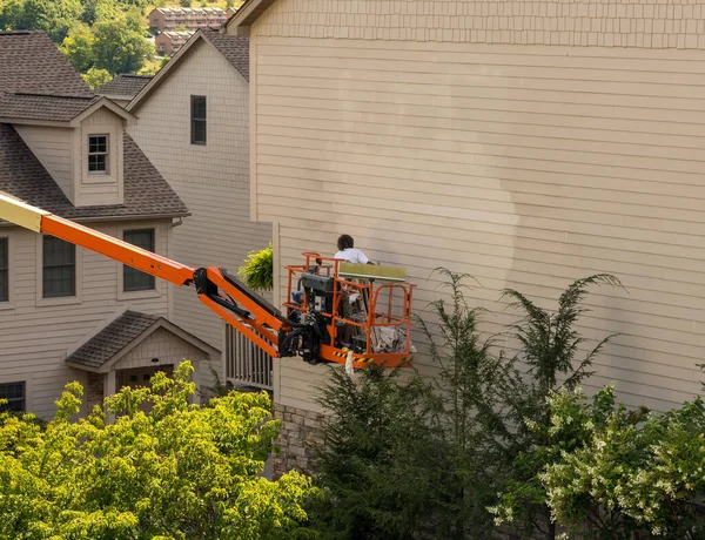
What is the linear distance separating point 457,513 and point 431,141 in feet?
19.5

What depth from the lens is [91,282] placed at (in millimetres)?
38031

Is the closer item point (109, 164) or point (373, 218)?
point (373, 218)

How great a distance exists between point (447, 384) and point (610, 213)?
3963 mm

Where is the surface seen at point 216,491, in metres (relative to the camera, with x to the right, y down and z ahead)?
(-1.76, 2.87, 21.00)

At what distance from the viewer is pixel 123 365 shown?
37188 mm

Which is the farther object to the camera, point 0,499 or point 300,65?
point 300,65

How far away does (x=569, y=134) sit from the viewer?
77.0ft

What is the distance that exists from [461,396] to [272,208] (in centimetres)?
623

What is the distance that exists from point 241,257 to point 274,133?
1673 cm

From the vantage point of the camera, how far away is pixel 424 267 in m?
25.7

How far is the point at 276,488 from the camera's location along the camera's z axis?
21594mm

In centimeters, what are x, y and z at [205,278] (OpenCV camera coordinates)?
(-236, 14, 2598)

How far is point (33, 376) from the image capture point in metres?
37.1

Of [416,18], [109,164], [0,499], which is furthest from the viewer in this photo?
[109,164]

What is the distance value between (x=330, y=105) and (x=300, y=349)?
4339 mm

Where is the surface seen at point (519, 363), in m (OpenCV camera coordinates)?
(2.50, 1.39, 24.19)

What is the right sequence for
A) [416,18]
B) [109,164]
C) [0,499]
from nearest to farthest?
1. [0,499]
2. [416,18]
3. [109,164]

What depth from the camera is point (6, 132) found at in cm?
3875

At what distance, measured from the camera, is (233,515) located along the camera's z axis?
68.0 ft

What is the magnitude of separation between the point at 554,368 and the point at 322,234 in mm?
6196

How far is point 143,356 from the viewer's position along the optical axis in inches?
1475

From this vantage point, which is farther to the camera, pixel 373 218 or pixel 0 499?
pixel 373 218
